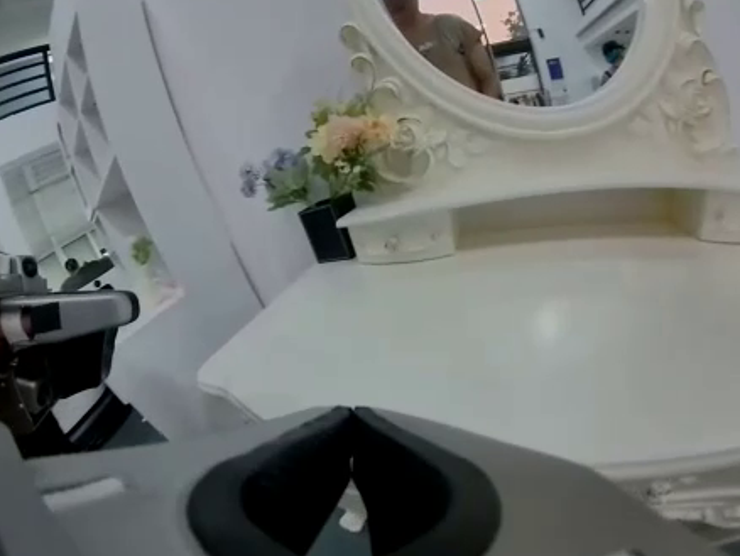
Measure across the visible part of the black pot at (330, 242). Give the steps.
Actual span ≈ 12.7 cm
Opposite edges: (326, 200), (326, 261)
Span in the image = 261 − 200 = 61 px
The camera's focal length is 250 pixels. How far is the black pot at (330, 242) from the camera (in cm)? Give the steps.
Distance = focal length × actual span ÷ span in the image = 250 × 12.7 ÷ 61 = 52.0 cm
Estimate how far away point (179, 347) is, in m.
0.75
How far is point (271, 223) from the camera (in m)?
0.74
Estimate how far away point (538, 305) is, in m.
0.23
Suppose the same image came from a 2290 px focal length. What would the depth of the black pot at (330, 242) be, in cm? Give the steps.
Distance = focal length × actual span ÷ span in the image = 2290 × 12.7 ÷ 61 = 476.8 cm
